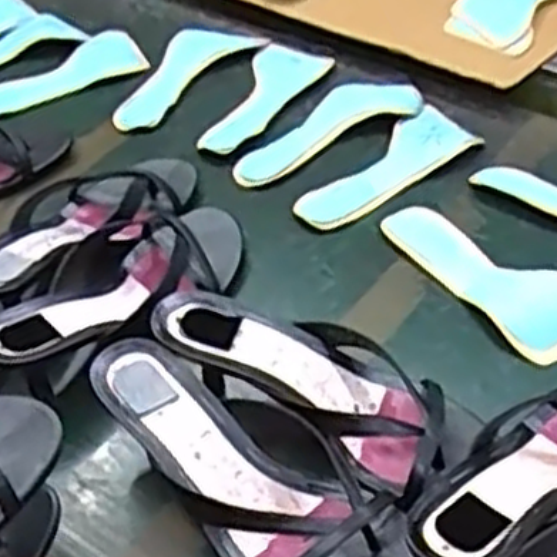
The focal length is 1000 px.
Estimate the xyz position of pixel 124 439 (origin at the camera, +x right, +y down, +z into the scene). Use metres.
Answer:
(-0.103, 0.108, 0.661)

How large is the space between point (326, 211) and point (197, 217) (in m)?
0.108

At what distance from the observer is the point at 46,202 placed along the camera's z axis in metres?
0.823

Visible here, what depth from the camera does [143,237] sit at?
2.604 feet

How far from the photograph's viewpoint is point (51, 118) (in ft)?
3.156

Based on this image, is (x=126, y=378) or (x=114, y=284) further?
(x=114, y=284)

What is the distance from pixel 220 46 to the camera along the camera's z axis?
104.1 centimetres

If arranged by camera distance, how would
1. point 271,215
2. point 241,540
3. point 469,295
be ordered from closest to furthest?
point 241,540 → point 469,295 → point 271,215

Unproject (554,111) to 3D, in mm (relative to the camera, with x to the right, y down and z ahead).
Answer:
(249, -150, 919)

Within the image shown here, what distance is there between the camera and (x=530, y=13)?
990 mm

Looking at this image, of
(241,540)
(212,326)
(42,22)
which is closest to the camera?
(241,540)

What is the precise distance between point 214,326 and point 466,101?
15.82 inches

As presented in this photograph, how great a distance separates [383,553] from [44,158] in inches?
19.72

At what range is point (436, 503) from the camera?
542mm

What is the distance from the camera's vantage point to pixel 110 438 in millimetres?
661

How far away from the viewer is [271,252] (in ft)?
2.607

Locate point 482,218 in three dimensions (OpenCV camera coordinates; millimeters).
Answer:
(166, -48, 825)

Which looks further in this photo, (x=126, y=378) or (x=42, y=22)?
(x=42, y=22)

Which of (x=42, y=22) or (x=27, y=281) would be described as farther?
(x=42, y=22)

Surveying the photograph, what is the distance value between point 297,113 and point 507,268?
27.9cm

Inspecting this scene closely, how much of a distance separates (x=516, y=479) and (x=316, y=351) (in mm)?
160

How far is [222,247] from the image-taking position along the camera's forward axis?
779 mm

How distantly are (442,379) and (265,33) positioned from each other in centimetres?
51.2
